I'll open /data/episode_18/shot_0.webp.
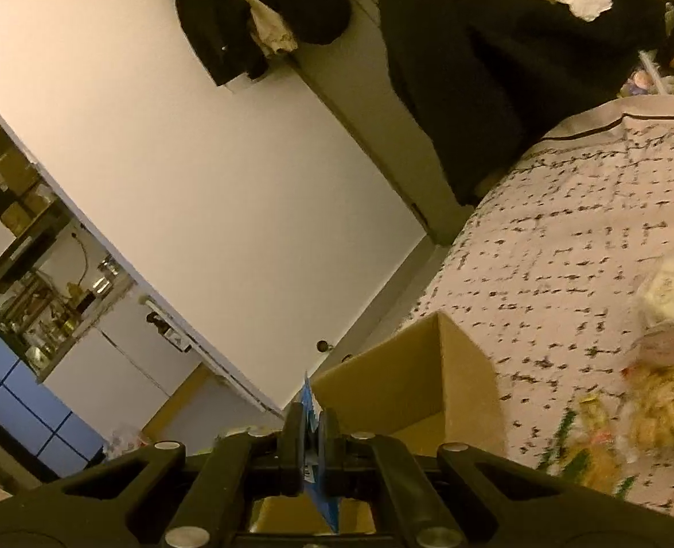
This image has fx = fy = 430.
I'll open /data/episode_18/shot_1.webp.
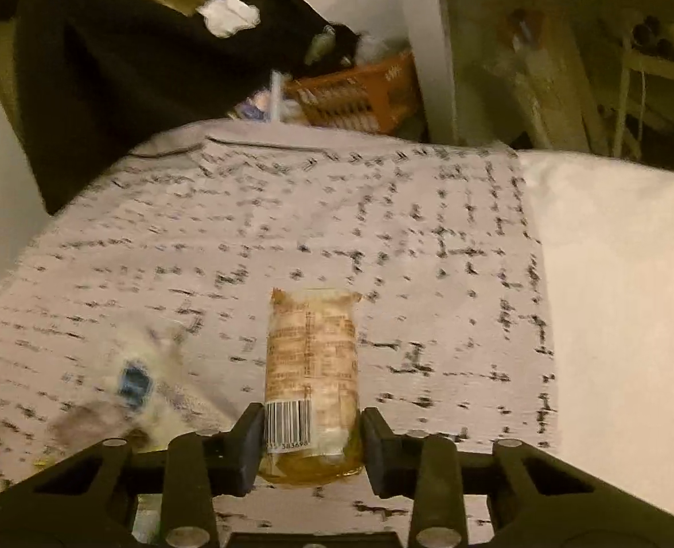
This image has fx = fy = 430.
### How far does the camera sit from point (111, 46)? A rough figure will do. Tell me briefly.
Approximately 0.4 meters.

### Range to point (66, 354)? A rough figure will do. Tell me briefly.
The depth is 0.3 meters.

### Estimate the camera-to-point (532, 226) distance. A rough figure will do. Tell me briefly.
I'd say 0.3 meters.

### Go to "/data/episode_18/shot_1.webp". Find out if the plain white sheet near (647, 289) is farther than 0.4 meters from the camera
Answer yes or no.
no

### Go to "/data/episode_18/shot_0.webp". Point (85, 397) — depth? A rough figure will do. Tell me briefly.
I'd estimate 2.1 meters.

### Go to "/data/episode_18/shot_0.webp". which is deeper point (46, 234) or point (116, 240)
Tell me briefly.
Point (46, 234) is farther.

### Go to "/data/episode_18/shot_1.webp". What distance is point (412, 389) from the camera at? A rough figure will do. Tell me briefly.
It's roughly 0.2 meters from the lens.

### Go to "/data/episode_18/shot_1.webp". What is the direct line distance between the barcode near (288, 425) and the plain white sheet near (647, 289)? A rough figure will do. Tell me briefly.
My estimate is 0.3 meters.

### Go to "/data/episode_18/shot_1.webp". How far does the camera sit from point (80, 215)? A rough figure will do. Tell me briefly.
Point (80, 215) sits about 0.5 meters away.

